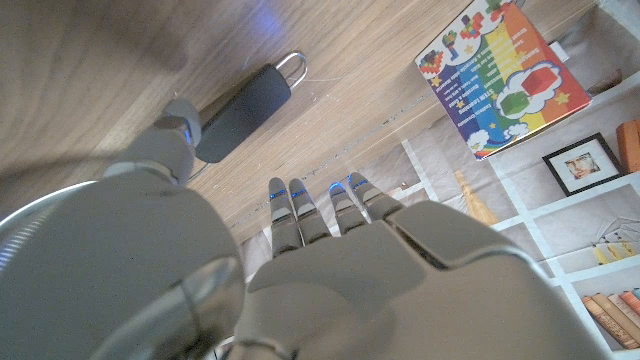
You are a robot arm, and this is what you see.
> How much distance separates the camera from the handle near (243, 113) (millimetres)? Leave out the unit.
173
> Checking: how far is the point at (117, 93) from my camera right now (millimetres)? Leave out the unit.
131
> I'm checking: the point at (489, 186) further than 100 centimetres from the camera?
no
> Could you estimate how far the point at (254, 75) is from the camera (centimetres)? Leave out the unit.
16.8
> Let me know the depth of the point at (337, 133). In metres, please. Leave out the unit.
0.352
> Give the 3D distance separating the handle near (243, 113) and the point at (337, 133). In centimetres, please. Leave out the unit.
20.2
